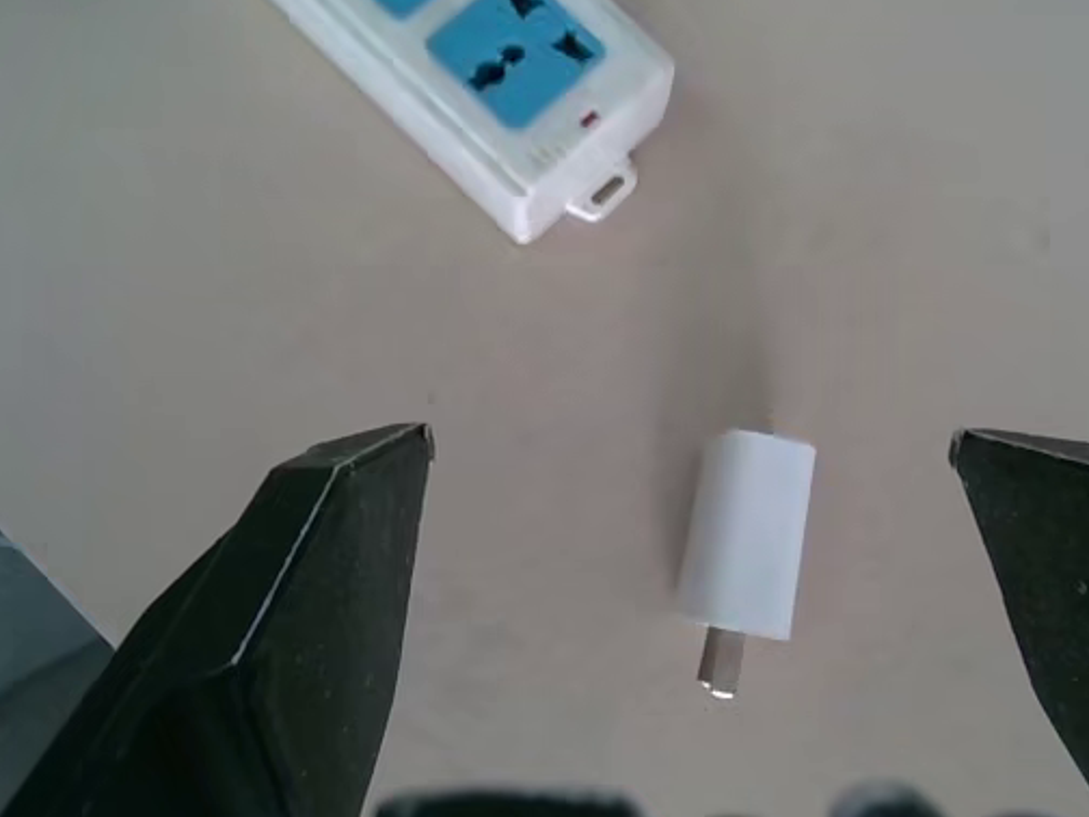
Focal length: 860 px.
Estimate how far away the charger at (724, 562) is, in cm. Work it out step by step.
Physical size ≈ 3.0 cm
Edges: (683, 556), (798, 574)
Apparent size = √((798 − 683)² + (574 − 556)²) = 116 px
Distance = focal length × physical size ÷ apparent size = 860 × 3.0 ÷ 116 = 22.2 cm
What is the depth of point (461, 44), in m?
0.224
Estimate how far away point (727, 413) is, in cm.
24.3
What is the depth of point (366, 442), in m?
0.090
